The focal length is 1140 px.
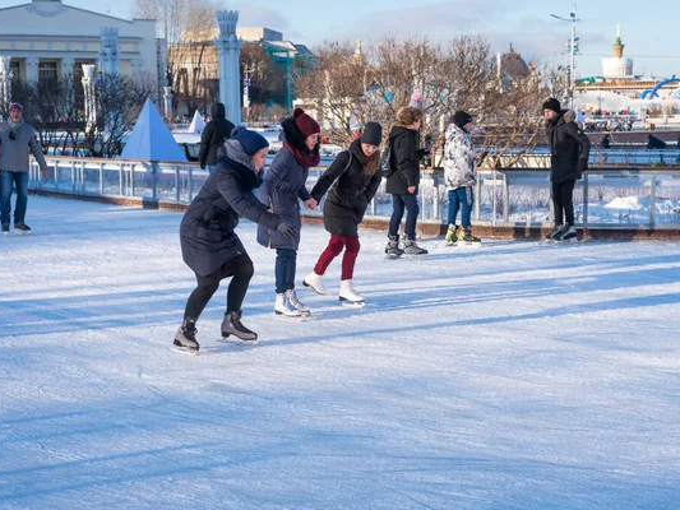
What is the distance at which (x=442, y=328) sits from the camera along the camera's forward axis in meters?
6.91

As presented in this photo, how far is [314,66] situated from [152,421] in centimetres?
2150

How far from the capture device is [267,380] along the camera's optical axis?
5.50m

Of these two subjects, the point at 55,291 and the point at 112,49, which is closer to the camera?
the point at 55,291

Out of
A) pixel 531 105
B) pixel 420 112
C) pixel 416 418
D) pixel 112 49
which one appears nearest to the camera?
pixel 416 418

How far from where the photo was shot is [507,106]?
20557mm

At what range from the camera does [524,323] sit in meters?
7.07

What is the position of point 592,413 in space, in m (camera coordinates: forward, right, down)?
(4.82, 1.07, 0.67)

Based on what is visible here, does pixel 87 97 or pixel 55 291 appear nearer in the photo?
pixel 55 291

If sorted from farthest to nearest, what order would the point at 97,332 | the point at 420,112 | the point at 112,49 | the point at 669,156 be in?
the point at 112,49 > the point at 669,156 > the point at 420,112 > the point at 97,332

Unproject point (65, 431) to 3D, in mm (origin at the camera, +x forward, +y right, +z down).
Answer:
(4563, -1097, 707)

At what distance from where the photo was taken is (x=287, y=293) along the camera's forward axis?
7182mm

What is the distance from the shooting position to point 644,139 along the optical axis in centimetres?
4070

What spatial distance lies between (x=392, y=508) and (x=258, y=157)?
2.90 metres

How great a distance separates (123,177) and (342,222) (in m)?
9.60

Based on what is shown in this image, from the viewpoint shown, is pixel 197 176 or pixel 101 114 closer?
pixel 197 176

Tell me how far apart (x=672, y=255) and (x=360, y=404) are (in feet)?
20.1

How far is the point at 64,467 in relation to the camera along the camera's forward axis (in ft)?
13.4

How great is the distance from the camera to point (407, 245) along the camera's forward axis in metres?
10.3

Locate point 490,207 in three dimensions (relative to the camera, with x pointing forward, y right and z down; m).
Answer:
(11.88, 1.57, -0.50)

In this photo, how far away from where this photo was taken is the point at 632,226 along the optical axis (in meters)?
11.5

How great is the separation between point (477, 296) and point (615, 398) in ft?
10.1

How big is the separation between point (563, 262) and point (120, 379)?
211 inches
